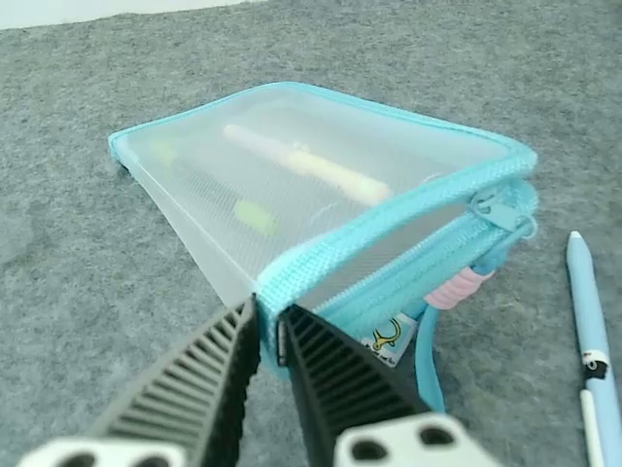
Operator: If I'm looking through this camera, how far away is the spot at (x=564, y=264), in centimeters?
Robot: 20.9 cm.
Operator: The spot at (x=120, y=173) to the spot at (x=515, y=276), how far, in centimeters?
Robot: 21.6 cm.
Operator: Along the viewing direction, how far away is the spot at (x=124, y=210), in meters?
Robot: 0.238 m.
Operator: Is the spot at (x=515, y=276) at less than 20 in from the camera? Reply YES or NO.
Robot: YES.
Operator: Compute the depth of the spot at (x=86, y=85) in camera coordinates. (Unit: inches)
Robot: 11.5 in.
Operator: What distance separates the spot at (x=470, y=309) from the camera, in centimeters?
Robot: 20.0 cm.
